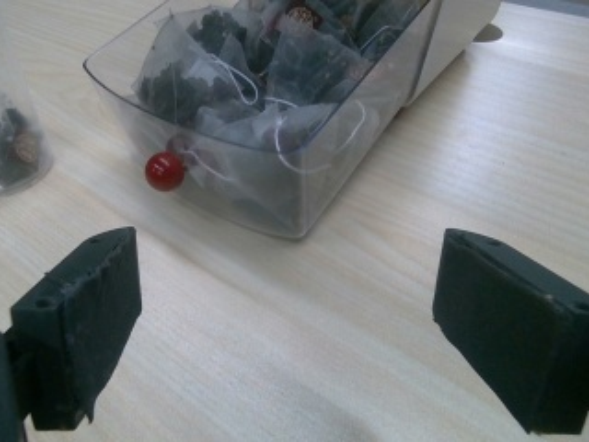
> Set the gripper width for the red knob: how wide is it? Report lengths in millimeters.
17 mm.
